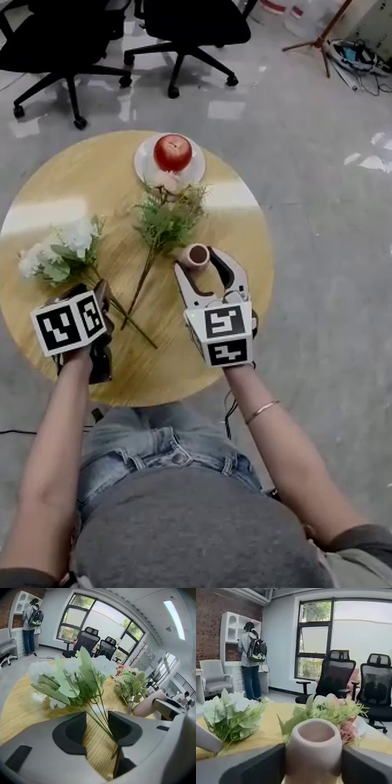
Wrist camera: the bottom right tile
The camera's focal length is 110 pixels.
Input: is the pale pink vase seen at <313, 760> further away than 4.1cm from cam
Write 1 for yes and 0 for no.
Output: 1
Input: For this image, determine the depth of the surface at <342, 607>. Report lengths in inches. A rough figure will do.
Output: 91in
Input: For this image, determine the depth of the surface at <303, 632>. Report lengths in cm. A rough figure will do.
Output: 290cm
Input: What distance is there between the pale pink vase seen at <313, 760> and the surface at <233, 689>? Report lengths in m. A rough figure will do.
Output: 2.49m
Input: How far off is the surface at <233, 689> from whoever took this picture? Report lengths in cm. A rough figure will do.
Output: 224cm
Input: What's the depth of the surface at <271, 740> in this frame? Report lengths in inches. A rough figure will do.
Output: 10in
